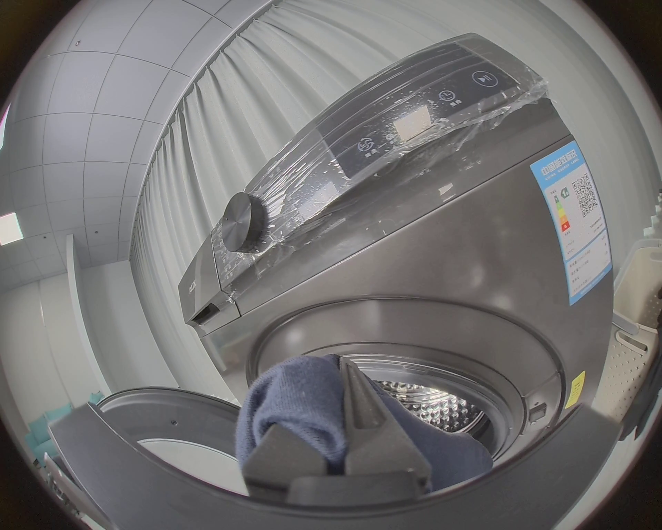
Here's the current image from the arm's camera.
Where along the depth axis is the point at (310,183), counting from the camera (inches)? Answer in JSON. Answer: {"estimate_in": 5.2}
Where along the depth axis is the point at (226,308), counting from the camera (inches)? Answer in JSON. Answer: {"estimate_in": 8.6}
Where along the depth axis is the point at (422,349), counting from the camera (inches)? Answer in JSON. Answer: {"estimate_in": 5.3}
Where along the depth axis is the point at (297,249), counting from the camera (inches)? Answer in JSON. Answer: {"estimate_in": 5.9}
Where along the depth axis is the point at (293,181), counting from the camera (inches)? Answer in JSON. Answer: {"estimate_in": 5.5}
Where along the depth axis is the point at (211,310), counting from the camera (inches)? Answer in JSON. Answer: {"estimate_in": 9.4}
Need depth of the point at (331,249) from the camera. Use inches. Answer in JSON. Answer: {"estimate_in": 5.4}
